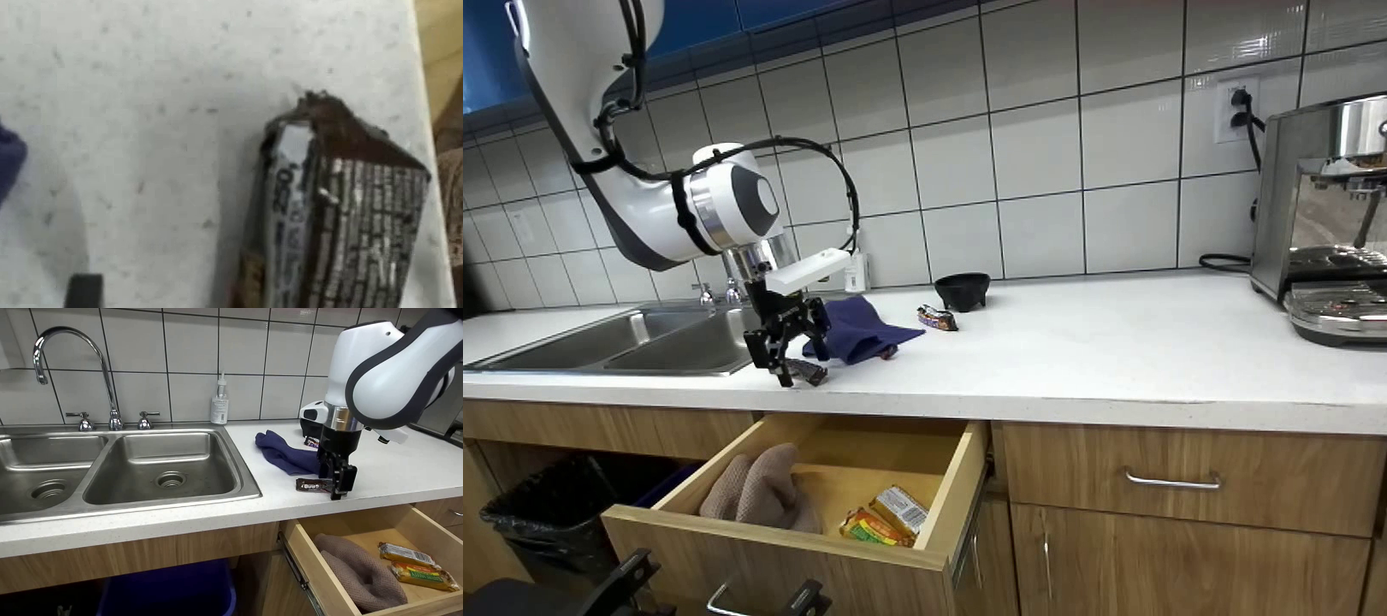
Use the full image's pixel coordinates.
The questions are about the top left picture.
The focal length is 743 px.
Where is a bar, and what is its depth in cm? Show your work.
Position in the image: (327, 303)
Endpoints: (242, 271), (400, 303)
Size in the image = √((400 - 242)² + (303 - 271)²) = 161 px
Real size ≈ 3.2 cm
Depth = focal length × real size / size in the image = 743 × 3.2 / 161 = 14.8 cm
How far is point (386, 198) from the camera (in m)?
0.144
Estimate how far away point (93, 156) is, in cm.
16.7
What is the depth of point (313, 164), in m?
0.140
